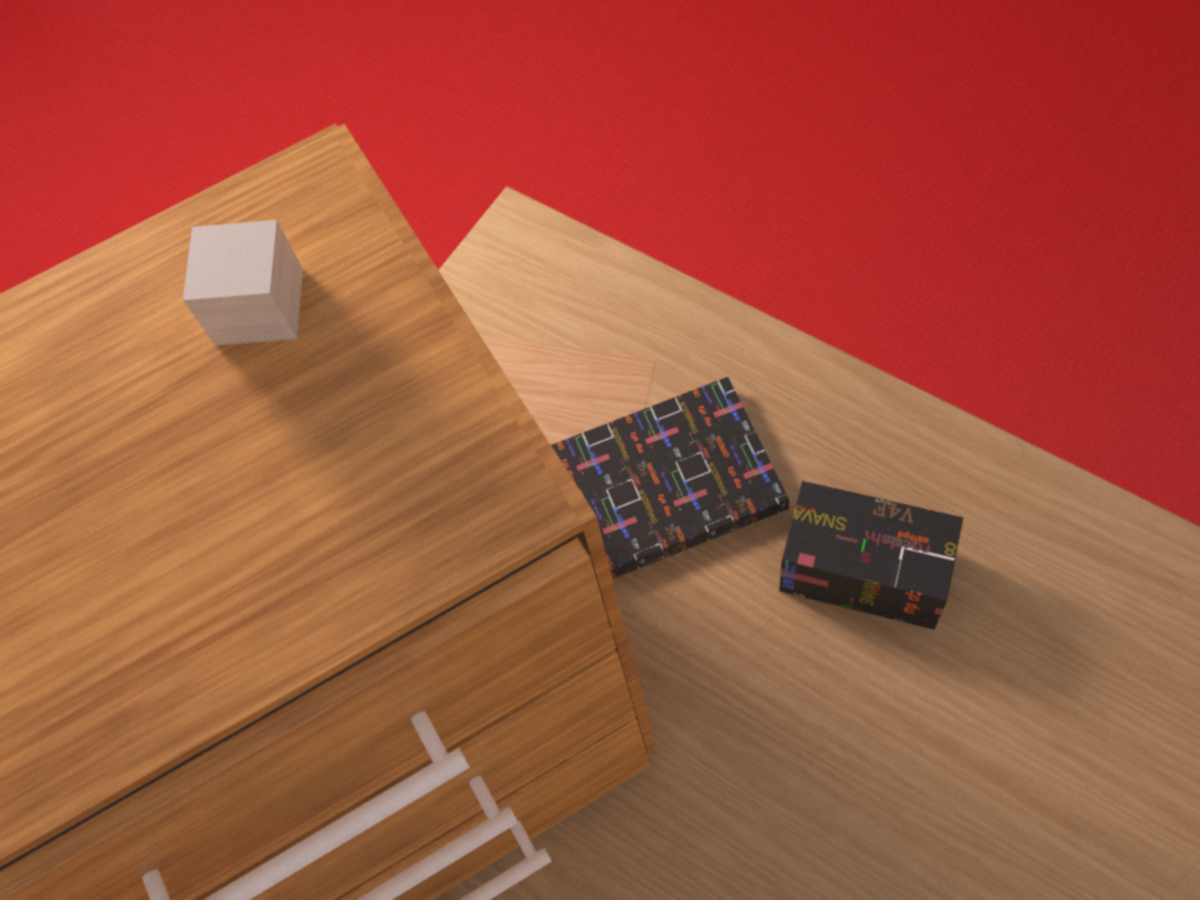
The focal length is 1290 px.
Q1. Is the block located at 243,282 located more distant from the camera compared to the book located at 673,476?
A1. no

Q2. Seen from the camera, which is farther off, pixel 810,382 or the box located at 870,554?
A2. pixel 810,382

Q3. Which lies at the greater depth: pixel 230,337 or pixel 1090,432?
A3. Pixel 1090,432, by depth.

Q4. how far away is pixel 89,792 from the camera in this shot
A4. Roughly 55 centimetres from the viewpoint.

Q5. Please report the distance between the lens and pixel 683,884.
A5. 95 centimetres.

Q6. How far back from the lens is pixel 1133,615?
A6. 101 centimetres from the camera.

